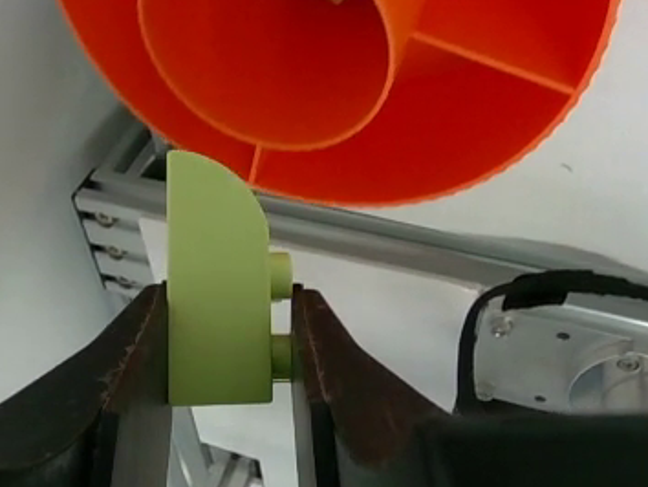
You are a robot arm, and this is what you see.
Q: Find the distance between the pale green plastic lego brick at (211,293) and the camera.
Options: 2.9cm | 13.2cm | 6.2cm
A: 13.2cm
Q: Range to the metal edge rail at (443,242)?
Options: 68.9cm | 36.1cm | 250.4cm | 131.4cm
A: 36.1cm
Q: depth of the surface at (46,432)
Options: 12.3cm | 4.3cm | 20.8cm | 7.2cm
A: 7.2cm
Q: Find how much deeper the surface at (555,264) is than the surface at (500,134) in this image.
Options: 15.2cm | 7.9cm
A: 15.2cm
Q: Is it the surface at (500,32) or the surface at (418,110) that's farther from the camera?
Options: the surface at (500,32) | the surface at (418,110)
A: the surface at (418,110)
